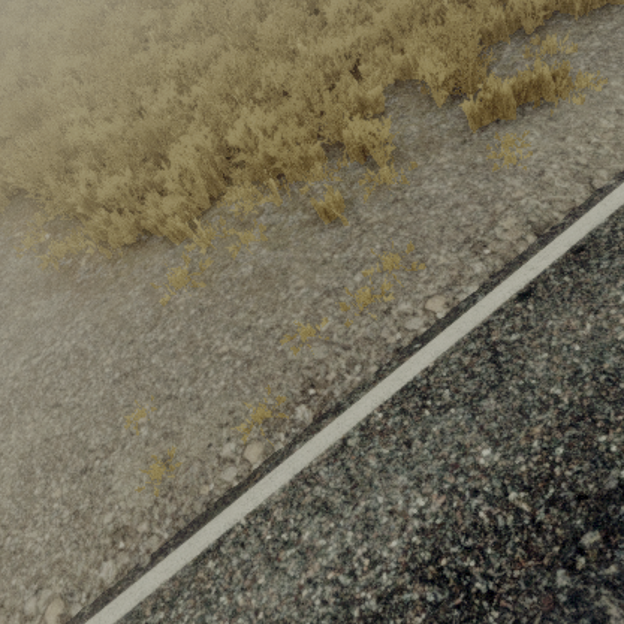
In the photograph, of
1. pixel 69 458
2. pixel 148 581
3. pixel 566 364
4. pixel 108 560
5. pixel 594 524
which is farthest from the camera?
pixel 69 458

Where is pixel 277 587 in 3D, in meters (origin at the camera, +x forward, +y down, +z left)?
(2.98, 1.83, 0.23)

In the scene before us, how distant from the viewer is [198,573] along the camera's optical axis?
3276 millimetres

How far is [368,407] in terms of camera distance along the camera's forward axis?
11.7 ft

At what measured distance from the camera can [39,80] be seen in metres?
11.0

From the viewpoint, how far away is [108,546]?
12.8 feet

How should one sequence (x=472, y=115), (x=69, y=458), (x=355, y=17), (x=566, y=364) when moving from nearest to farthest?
(x=566, y=364)
(x=69, y=458)
(x=472, y=115)
(x=355, y=17)

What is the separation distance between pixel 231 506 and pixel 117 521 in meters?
1.18

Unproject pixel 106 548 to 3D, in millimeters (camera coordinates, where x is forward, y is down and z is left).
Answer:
(3889, 1969, 1681)

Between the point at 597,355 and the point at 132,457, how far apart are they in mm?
3932

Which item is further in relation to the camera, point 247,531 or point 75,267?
point 75,267

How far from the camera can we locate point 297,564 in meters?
3.02

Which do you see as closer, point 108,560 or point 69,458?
point 108,560

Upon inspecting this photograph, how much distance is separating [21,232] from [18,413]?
12.7 feet

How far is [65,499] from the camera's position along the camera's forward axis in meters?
4.37

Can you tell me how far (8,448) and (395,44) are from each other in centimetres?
645

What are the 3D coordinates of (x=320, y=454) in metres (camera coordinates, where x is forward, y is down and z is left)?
(3.49, 1.08, -0.08)

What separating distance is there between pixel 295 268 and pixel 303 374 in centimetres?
130

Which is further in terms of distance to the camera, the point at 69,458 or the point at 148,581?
the point at 69,458

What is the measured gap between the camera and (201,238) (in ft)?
18.9

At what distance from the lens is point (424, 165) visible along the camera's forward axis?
5270 millimetres

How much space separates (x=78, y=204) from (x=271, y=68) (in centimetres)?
327

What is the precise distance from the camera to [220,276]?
543 centimetres
